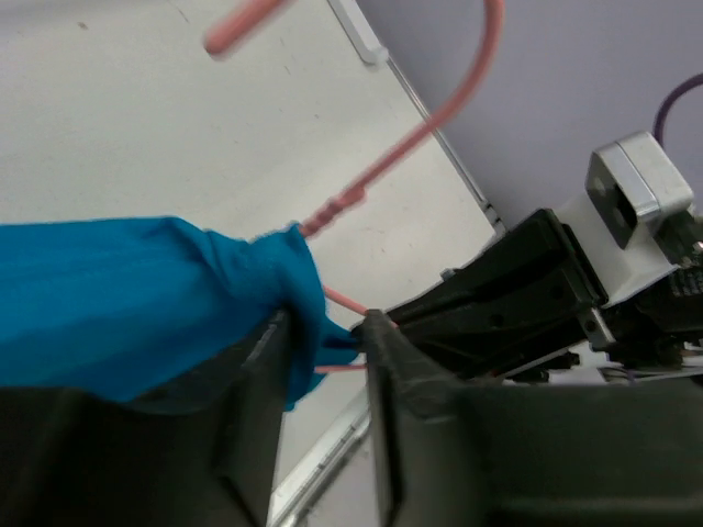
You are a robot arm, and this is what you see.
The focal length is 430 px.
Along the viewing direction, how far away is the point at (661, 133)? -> Approx. 56.2 centimeters.
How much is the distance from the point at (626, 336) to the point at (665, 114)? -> Approx. 42.8 centimeters.
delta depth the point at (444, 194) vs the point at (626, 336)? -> Approx. 39.4 centimeters.
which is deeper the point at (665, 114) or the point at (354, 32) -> The point at (354, 32).
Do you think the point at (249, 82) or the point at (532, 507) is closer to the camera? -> The point at (532, 507).
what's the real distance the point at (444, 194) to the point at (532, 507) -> Approx. 66.2 centimeters.
